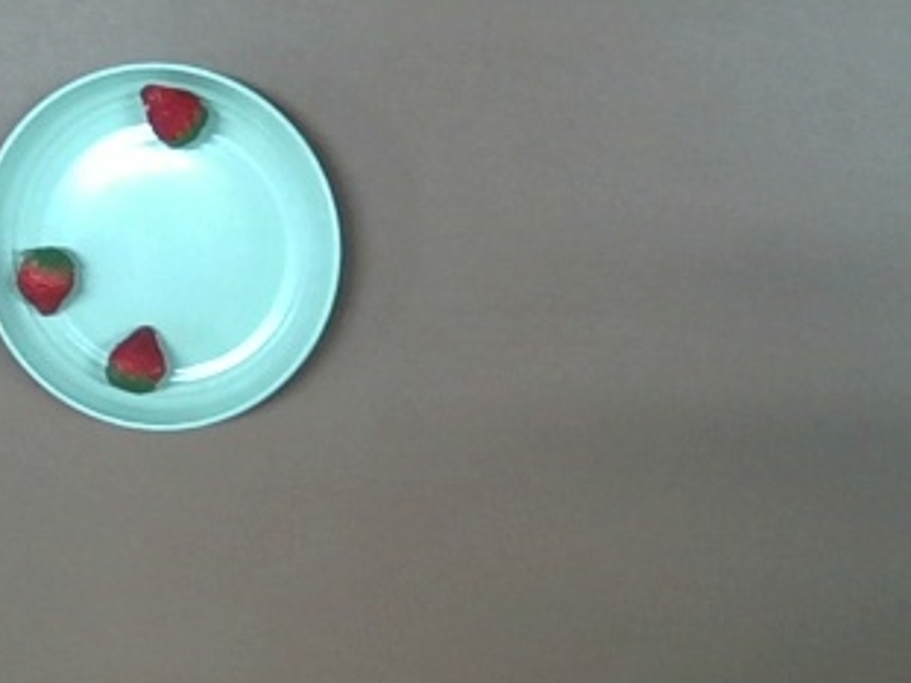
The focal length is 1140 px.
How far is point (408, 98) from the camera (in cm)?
61.5
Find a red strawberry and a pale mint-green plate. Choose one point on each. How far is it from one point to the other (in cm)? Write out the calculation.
Red strawberry: at (177, 115), depth ≈ 59.7 cm
Pale mint-green plate: at (209, 241), depth ≈ 63.1 cm
Offset across the image ≈ 6.5 cm
Depth offset = 63.1 - 59.7 = 3.4 cm
Distance = sqrt(offset across the image^2 + depth offset^2) = sqrt(6.5^2 + 3.4^2) = 7.3 cm
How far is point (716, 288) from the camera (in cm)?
62.0
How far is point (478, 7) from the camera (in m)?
0.604
